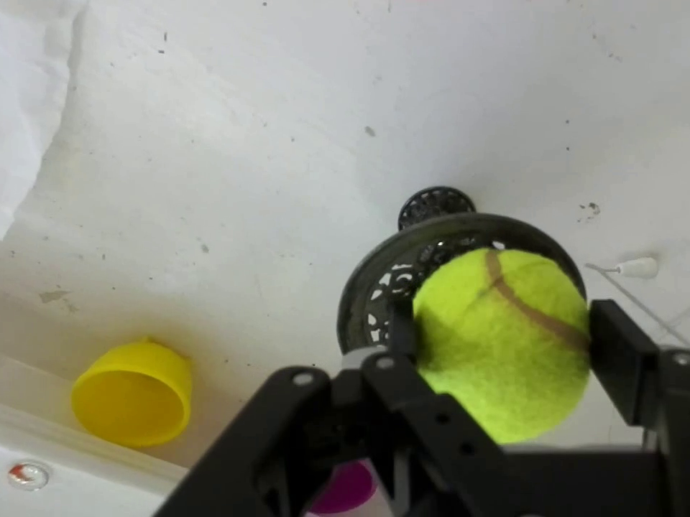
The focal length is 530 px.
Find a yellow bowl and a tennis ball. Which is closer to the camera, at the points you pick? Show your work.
Yellow bowl: at (132, 390), depth: about 29.9 cm
Tennis ball: at (499, 306), depth: about 15.2 cm
Compare the depths: 15.2 < 29.9
Closer to the camera: tennis ball
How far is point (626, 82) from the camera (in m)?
0.239
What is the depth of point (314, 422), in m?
0.110
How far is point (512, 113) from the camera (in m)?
0.243
